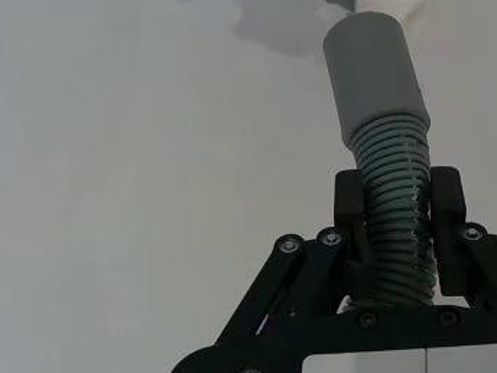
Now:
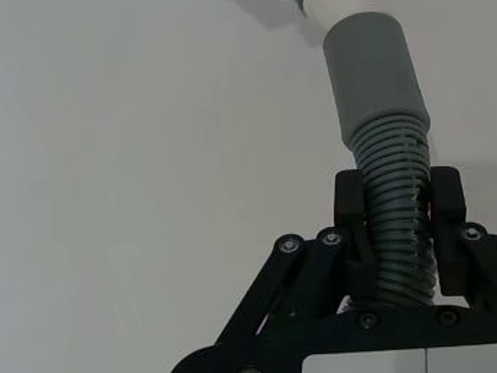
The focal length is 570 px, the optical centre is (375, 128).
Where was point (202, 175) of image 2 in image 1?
[169, 261]
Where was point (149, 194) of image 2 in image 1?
[115, 282]
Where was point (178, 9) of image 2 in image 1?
[143, 101]
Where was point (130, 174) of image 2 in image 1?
[96, 263]
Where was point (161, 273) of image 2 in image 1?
[127, 362]
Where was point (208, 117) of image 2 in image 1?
[174, 204]
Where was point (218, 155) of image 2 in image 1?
[185, 240]
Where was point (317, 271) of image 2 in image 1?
on the gripper
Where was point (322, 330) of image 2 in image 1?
on the gripper
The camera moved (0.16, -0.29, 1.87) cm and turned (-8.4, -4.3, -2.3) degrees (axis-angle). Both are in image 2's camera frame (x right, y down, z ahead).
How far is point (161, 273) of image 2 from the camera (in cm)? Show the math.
In image 1: (127, 362)
Lens distortion: small
Without the rotation = (127, 362) rotated by (8.4, 4.3, 2.3) degrees = (179, 256)
Shift in x = 179 - 161 = 18 px
Pixels from centre = 179 - 375 = -196 px
Depth = (focal length * move right - pixels from centre * move ahead) / shift = (570 * 0.16 - (-196) * 1.87) / 18 = (91.2 - (-366.52)) / 18 = 457.72 / 18 = 25.4 cm
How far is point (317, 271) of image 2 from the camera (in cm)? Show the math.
In image 1: it moves with the camera, so can't triangulate
Depth: about 14.3 cm
